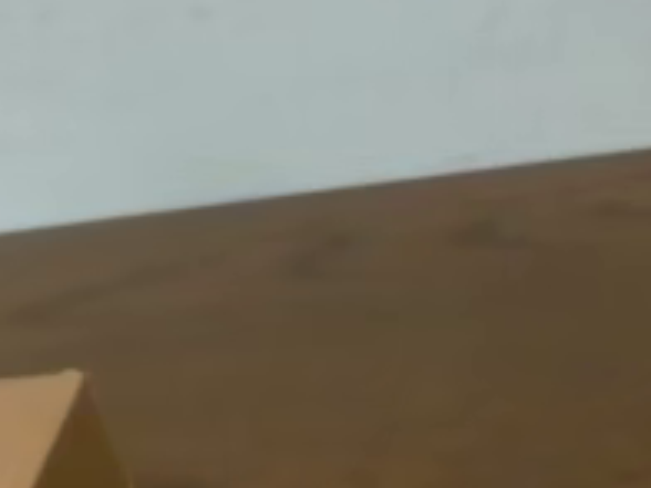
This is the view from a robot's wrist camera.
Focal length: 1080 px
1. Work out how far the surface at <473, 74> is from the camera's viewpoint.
60.4 cm
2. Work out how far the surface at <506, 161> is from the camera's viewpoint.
62.8 cm
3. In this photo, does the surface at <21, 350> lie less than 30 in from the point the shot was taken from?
yes
